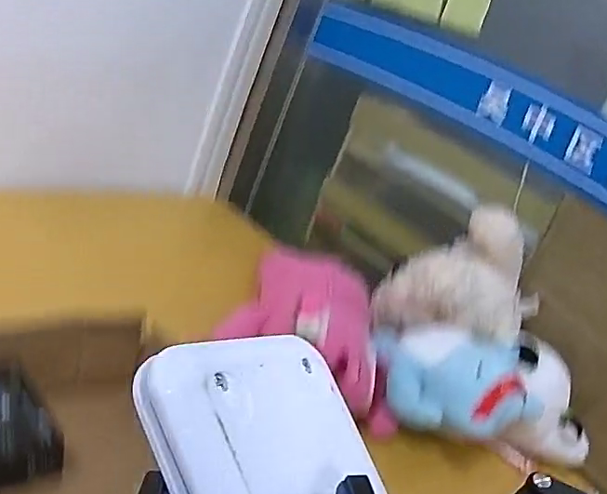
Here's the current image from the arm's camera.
Q1. Is the spot at (12,445) nearer the camera than the spot at (21,130) is?
A) No B) Yes
A1. B) Yes

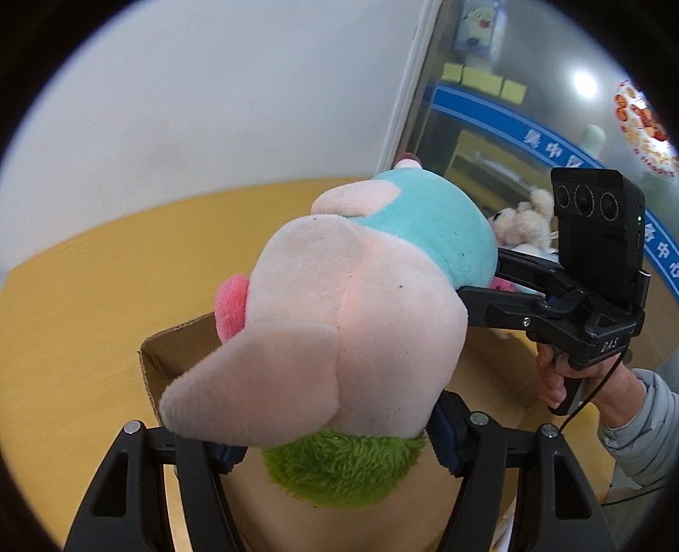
Q2. Is the spot at (144,454) nearer the camera than the spot at (295,206) is?
A) No B) Yes
A2. B) Yes

